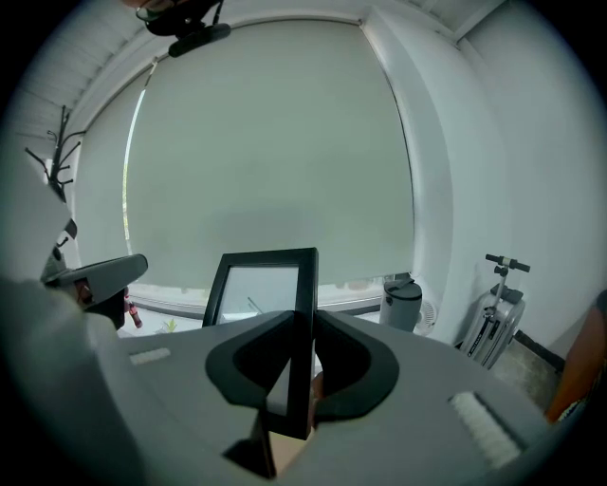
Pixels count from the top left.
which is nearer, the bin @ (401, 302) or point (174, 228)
the bin @ (401, 302)
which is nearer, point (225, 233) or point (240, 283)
point (240, 283)
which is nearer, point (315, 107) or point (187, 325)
point (315, 107)
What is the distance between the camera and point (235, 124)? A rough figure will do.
51 cm
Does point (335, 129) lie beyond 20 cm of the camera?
yes
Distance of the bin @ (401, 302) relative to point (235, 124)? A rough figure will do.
106 cm
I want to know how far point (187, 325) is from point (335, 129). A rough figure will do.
138 cm
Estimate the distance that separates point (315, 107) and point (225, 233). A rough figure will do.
70 cm
